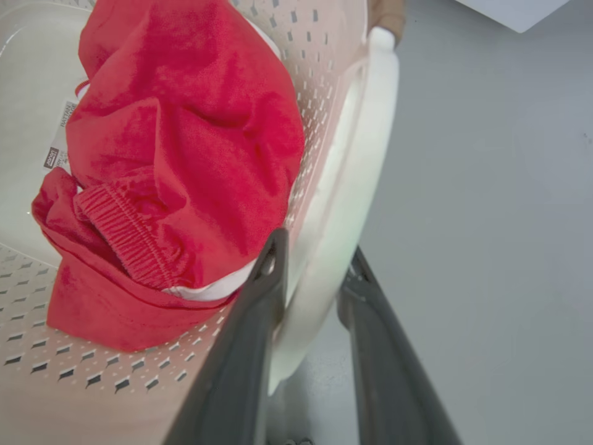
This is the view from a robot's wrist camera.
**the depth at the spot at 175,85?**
Roughly 16.7 cm from the viewpoint.

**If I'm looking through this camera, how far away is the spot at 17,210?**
It's about 23.0 cm away.

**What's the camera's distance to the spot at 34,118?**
24.7 cm.

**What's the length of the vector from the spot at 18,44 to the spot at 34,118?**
Best guess: 6.8 cm.

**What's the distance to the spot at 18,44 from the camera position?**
Close to 24.7 cm.

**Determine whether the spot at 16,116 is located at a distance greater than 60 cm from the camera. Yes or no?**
No.

